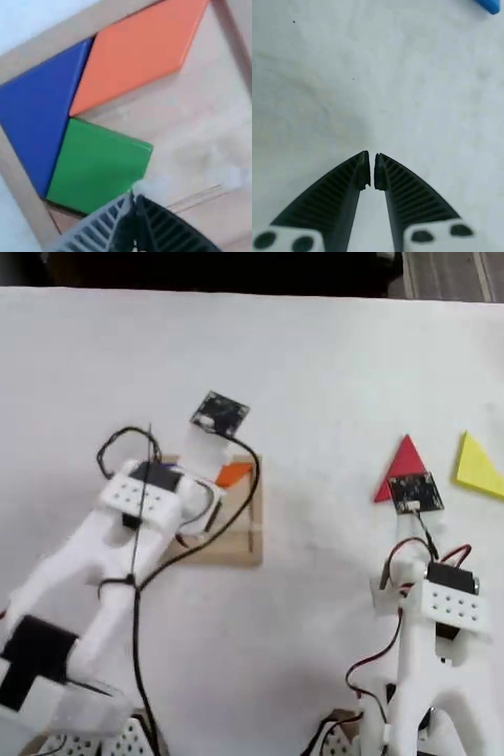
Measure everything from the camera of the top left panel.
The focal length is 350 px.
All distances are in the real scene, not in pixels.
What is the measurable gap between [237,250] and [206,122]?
6.1 cm

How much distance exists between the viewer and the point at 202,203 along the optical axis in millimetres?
155

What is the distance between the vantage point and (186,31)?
0.142 m

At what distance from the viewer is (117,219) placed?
0.110 m

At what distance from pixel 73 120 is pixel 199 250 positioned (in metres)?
0.081

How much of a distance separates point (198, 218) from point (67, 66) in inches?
3.49

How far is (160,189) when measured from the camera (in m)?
0.156

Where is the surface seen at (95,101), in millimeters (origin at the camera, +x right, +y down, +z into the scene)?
(-13, -10, 150)

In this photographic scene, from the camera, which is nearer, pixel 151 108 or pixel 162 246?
pixel 162 246

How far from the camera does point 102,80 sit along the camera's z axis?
5.86 inches

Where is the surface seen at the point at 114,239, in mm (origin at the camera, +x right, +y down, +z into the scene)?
(-3, 34, 103)

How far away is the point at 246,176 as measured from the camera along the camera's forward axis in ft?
0.493

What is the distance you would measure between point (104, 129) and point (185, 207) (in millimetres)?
51

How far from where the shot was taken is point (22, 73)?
154 mm

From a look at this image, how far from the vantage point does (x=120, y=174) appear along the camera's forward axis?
6.01 inches

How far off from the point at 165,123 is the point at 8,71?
0.070 m

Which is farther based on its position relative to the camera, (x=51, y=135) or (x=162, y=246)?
(x=51, y=135)

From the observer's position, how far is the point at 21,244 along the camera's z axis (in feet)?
0.540

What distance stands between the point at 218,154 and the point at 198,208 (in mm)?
26

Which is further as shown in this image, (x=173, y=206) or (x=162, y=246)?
(x=173, y=206)

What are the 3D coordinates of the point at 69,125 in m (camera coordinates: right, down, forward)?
(-0.024, 0.000, 0.153)
